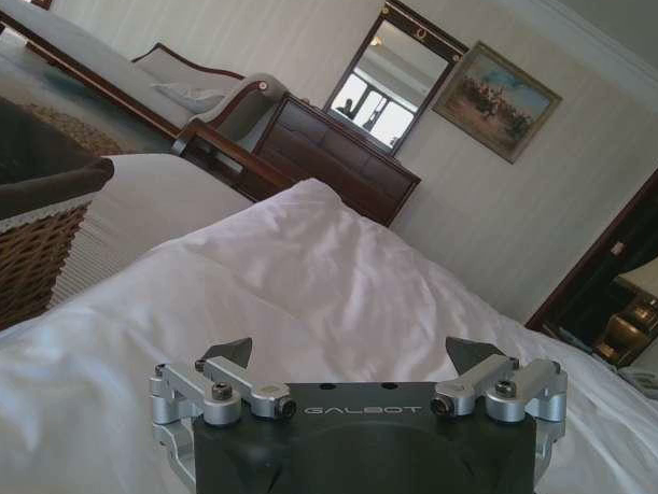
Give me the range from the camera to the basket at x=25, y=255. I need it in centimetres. 42.2
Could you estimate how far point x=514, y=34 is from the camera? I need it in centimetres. 321.0
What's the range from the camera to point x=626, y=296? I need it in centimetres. 334.1
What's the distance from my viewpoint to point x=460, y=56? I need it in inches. 127.4
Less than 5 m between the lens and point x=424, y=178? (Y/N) Y
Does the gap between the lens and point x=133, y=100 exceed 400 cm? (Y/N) N
